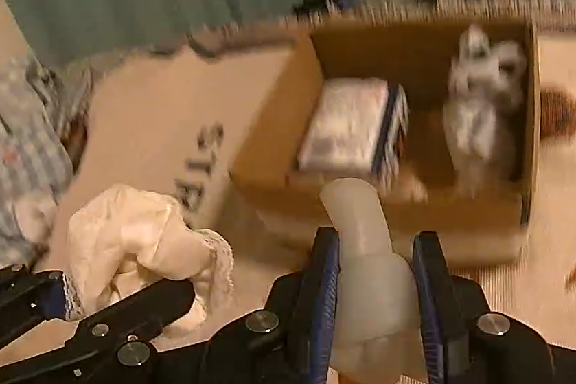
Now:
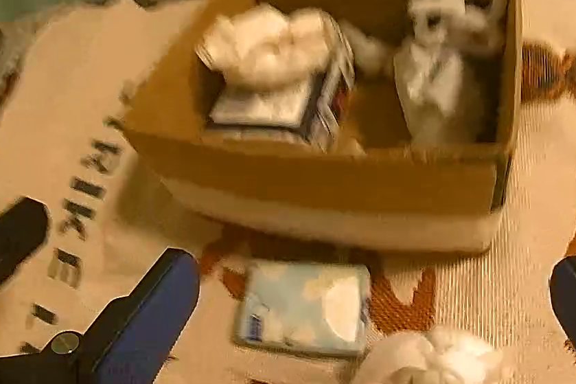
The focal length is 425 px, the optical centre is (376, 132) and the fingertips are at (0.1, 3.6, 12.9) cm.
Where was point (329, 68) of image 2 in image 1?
[391, 119]
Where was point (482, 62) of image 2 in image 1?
[510, 116]
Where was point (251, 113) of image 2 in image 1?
[331, 159]
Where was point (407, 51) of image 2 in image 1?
[453, 106]
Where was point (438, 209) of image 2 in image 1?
[479, 231]
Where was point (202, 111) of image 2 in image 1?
[290, 160]
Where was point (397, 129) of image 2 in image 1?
[446, 167]
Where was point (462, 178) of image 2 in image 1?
[498, 208]
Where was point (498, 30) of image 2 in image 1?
[520, 89]
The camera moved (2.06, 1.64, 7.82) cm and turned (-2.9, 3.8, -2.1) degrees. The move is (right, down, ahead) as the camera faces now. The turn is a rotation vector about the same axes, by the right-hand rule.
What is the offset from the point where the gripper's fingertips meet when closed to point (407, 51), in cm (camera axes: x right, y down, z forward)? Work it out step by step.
Same point in image 1: (453, 106)
Lens distortion: small
Without the rotation = (453, 106) rotated by (2.9, -3.8, 2.1) degrees = (426, 87)
Disparity in y = 87 - 51 = 36 px
Pixels from centre = 87 - 132 = -45 px
Depth = (focal length * move down - pixels from centre * move ahead) / disparity = (425 * 1.64 - (-45) * 7.82) / 36 = (697 - (-351.9)) / 36 = 1048.9 / 36 = 29.1 cm
Right of the camera = (x - centre x) * depth / focal length = (407 - 376) * 29.1 / 425 = 2.1 cm
Down from the camera = (y - centre y) * depth / focal length = (51 - 132) * 29.1 / 425 = -5.5 cm
From the fingertips = (right, down, depth) - fingertips = (2.1, -5.5, 29.1) - (0.1, 3.6, 12.9) = (2.0, -9.1, 16.2) cm
Between the fingers? no
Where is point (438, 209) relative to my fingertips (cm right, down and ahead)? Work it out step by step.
Same point in image 1: (479, 231)
Lens distortion: too large to triangulate
Depth by eye: about 19.8 cm
Right of the camera = (x - centre x) * depth / focal length = (438 - 376) * 19.8 / 425 = 2.9 cm
Down from the camera = (y - centre y) * depth / focal length = (209 - 132) * 19.8 / 425 = 3.6 cm
From the fingertips = (right, down, depth) - fingertips = (2.9, 3.6, 19.8) - (0.1, 3.6, 12.9) = (2.8, 0.0, 6.9) cm
Between the fingers? no
